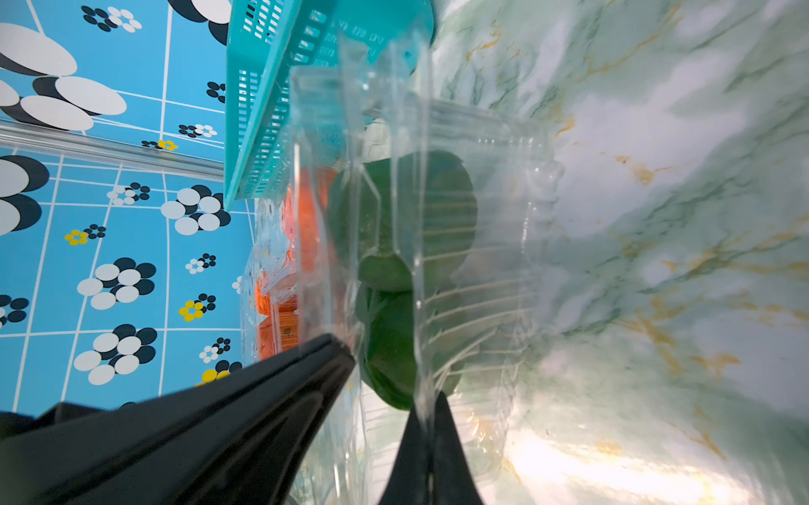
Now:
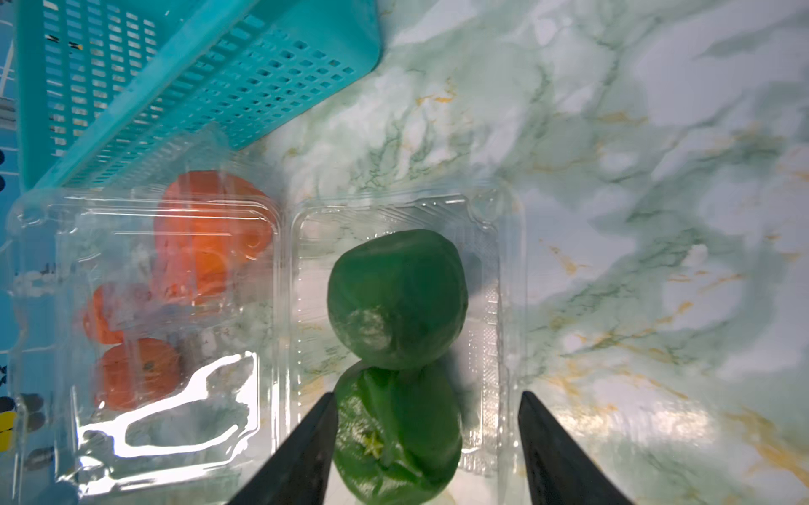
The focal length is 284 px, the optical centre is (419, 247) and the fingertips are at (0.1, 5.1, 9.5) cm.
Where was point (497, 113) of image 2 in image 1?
[543, 32]
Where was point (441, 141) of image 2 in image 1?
[489, 85]
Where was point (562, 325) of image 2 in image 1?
[639, 252]
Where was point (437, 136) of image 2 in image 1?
[486, 81]
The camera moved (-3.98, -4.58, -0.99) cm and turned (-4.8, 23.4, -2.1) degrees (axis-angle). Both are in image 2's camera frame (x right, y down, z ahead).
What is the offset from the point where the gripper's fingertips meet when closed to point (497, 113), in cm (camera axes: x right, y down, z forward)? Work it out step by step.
In image 1: (543, 32)
Lens distortion: small
Without the rotation = (543, 32) rotated by (4.8, -23.4, 2.1) degrees = (431, 17)
Parallax in y = 17 - 113 = -96 px
Pixels from centre = 17 - 247 = -230 px
Depth = (focal length · move down - pixels from centre · move ahead) / parallax = (284 · (-4.58) - (-230) · (-0.99)) / (-96) = (-1300.72 - 227.7) / (-96) = -1528.42 / (-96) = 15.9 cm
Right of the camera ≈ 4.4 cm
Down from the camera ≈ -7.0 cm
Offset = (right, down, depth) - fingertips = (4.4, -7.0, 15.9) - (0.1, 5.1, 9.5) = (4.3, -12.1, 6.4) cm
Between the fingers? no
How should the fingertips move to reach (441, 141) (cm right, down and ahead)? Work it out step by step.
In image 1: (489, 85)
Lens distortion: small
Without the rotation = (489, 85) rotated by (4.8, -23.4, 2.1) degrees = (378, 56)
Parallax in y = 56 - 141 = -85 px
Pixels from centre = 56 - 247 = -191 px
Depth = (focal length · move down - pixels from centre · move ahead) / parallax = (284 · (-4.58) - (-191) · (-0.99)) / (-85) = (-1300.72 - 189.09) / (-85) = -1489.81 / (-85) = 17.5 cm
Right of the camera ≈ 1.4 cm
Down from the camera ≈ -6.1 cm
Offset = (right, down, depth) - fingertips = (1.4, -6.1, 17.5) - (0.1, 5.1, 9.5) = (1.3, -11.2, 8.0) cm
Between the fingers? no
